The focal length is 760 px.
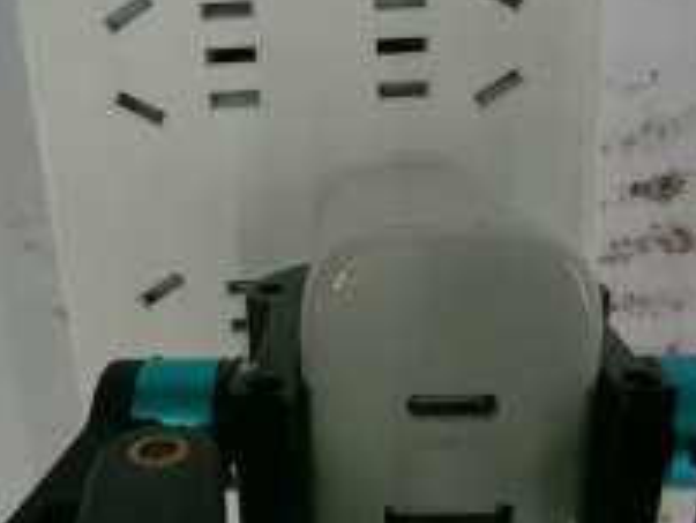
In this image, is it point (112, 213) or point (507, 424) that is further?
point (112, 213)

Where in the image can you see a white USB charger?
(451, 455)

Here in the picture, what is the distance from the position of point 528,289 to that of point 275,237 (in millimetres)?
53

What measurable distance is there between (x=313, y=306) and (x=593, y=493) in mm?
37

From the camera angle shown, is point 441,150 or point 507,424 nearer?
point 507,424

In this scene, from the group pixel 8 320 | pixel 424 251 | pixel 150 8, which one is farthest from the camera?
pixel 8 320

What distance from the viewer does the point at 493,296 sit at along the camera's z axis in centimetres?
7.5

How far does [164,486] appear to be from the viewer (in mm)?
65

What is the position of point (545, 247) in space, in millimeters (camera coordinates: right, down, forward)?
(19, -1, 75)

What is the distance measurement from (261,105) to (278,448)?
57 mm

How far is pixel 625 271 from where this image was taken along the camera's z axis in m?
0.151

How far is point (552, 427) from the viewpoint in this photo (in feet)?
0.259

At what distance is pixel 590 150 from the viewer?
0.117 metres

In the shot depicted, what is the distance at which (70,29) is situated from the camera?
0.363 ft

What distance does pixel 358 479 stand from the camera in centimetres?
8.0

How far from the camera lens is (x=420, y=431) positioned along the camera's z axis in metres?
0.078

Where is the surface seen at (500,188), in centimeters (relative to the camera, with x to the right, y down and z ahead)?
(2.4, -1.1, 11.7)
